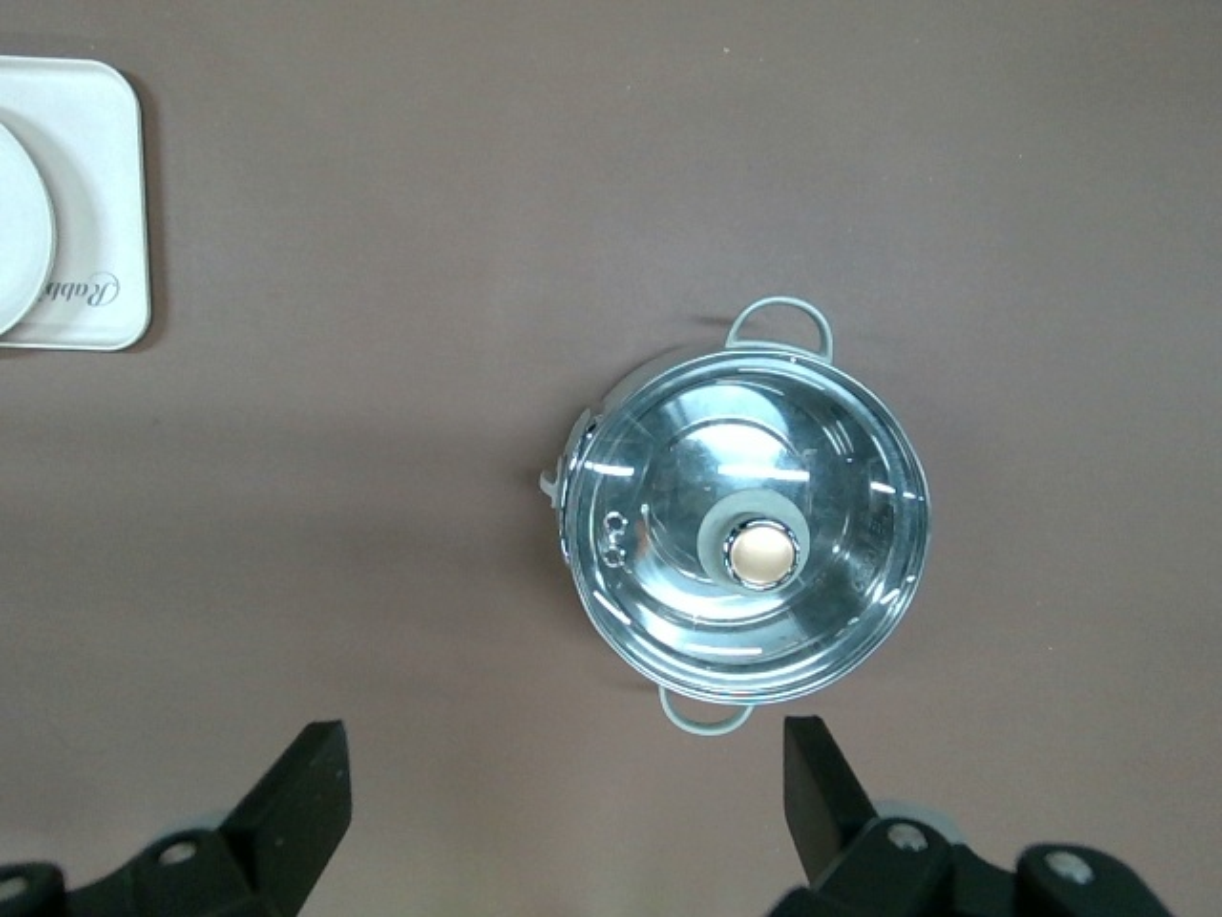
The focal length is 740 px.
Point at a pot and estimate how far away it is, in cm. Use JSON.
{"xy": [739, 495], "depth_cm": 46.5}
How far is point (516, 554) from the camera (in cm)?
62.8
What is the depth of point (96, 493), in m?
0.620
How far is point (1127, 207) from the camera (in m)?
0.586
